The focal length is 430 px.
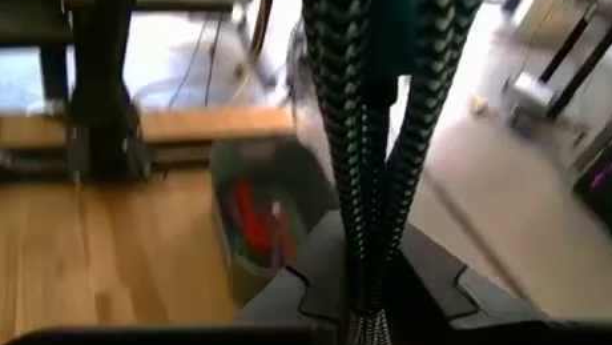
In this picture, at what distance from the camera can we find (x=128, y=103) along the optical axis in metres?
0.73

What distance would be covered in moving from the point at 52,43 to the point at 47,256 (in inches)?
20.37

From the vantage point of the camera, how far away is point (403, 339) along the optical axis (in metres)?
0.08

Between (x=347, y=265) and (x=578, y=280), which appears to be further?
(x=578, y=280)

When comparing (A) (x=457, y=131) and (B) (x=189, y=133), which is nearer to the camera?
(B) (x=189, y=133)

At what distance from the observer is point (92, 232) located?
68.6 cm

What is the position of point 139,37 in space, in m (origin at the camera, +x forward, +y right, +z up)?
(2.795, -1.071, 0.865)

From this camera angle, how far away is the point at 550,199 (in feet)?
8.74

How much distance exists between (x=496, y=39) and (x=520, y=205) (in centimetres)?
284.6

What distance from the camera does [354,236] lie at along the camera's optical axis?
0.08m

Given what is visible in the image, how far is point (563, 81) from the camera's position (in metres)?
3.48

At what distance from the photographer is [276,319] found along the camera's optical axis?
60mm

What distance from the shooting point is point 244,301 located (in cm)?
65.3

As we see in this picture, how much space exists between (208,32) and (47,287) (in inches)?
108.45

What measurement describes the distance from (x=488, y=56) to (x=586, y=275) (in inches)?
103.94

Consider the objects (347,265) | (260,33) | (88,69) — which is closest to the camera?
(347,265)

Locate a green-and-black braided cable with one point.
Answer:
(353, 88)

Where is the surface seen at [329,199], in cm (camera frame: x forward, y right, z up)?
(73.3, 4.0, -4.5)
